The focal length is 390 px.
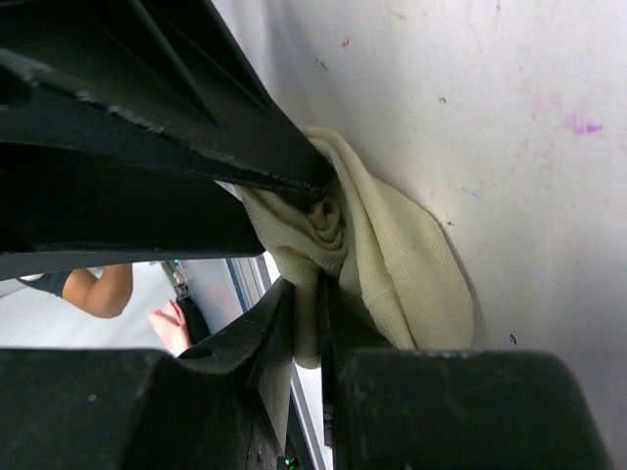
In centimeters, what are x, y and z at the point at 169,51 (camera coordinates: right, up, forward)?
(-3.3, 3.9, 8.2)

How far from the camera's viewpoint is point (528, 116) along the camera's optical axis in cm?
6.9

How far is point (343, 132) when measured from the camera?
0.120 m

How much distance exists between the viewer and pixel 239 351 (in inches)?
3.03

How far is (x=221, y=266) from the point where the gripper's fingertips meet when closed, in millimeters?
220

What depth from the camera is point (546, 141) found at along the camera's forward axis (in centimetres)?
6.8

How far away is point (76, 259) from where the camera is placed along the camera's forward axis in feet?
0.342

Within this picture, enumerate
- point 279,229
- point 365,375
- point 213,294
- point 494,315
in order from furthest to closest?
point 213,294 → point 279,229 → point 494,315 → point 365,375

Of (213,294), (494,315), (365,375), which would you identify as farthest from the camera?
(213,294)

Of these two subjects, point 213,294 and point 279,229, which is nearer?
point 279,229

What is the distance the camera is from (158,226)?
115mm

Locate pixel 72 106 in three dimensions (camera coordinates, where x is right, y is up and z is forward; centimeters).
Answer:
(-4.2, 2.1, 6.3)

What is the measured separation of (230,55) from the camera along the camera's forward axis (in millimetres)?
102

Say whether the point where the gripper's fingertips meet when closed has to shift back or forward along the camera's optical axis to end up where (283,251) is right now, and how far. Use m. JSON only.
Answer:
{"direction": "back", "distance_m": 0.022}

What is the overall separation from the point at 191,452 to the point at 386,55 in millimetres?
90

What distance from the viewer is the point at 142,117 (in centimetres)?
7.1

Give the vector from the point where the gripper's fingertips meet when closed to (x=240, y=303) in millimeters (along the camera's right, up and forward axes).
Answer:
(-64, -42, 182)

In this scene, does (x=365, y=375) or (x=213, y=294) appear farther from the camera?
(x=213, y=294)

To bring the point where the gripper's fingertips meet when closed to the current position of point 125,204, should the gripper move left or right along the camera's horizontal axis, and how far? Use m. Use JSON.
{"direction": "left", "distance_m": 0.052}

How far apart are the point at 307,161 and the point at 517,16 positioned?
0.196 feet

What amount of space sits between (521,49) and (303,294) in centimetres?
9.3

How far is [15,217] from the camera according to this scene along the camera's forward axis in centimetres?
9.4

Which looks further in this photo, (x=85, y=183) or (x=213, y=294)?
(x=213, y=294)

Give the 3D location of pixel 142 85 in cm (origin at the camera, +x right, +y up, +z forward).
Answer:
(-3.7, 3.1, 7.9)

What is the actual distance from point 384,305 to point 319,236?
35 mm

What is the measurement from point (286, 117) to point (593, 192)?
0.078m

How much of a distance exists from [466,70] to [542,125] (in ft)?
0.062
